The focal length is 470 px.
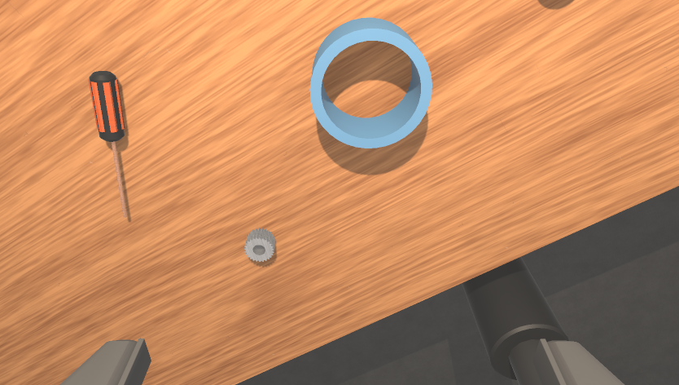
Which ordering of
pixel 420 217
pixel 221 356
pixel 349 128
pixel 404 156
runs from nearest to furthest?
pixel 349 128 < pixel 404 156 < pixel 420 217 < pixel 221 356

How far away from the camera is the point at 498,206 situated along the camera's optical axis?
46.7 cm

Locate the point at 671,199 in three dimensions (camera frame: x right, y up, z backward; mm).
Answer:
(829, -17, -1189)

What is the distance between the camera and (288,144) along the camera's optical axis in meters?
0.433

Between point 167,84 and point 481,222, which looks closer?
point 167,84

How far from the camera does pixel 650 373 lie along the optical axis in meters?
1.496

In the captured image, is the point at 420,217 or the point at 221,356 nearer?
the point at 420,217

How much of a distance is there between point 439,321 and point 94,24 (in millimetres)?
1221

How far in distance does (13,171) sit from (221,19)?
250mm

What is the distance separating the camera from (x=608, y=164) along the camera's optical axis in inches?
17.58

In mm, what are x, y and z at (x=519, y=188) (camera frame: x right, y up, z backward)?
(173, 4, -458)

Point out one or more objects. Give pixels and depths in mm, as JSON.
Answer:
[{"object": "screwdriver", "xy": [108, 115], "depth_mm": 396}, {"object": "gear", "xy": [260, 245], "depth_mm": 485}]

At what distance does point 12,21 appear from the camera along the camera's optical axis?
14.89 inches

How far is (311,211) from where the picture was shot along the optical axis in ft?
1.533

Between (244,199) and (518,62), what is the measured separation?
0.275m

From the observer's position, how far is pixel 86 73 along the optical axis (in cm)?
39.9

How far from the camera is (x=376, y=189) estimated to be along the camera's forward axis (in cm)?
45.6

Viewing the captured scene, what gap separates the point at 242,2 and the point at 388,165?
18.8cm
